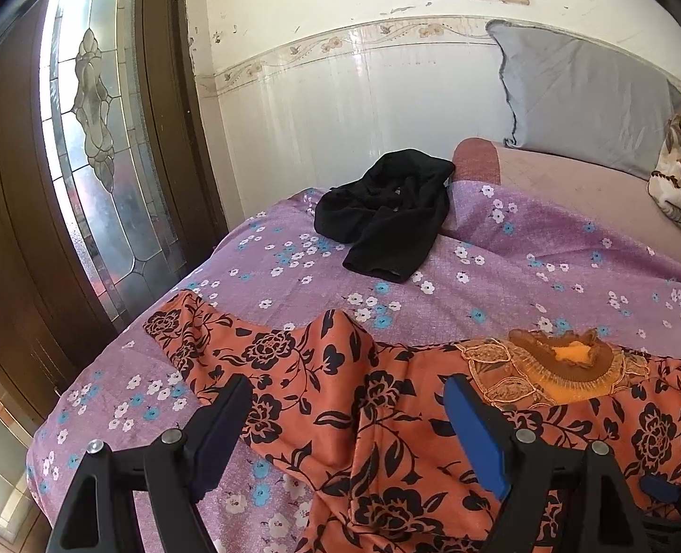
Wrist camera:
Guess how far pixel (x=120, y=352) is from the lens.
It's roughly 37 cm from the lens.
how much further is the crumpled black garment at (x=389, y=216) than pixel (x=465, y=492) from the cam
The gap is 35 cm.
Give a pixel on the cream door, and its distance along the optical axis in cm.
I'd need a view that shows the cream door, and this one doesn't.
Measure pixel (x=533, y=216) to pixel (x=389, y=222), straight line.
Estimated: 28 cm.
